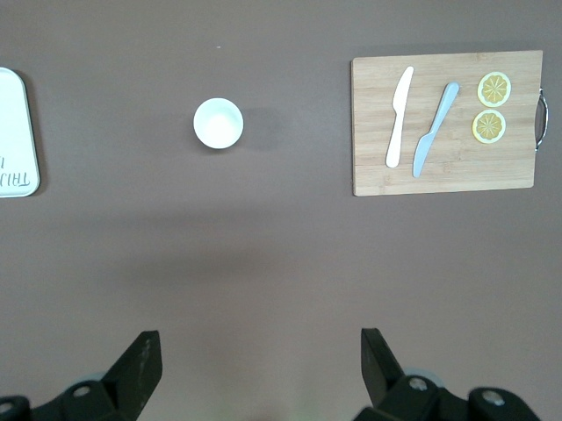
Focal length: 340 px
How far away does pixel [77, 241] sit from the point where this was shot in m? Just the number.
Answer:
0.625
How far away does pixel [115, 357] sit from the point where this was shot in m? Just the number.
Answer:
0.661
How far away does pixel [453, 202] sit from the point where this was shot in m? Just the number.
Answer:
0.624
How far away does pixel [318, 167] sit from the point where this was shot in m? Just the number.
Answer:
0.612
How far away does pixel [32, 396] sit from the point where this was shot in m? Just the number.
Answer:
0.671
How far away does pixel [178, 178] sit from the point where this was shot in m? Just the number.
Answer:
0.611
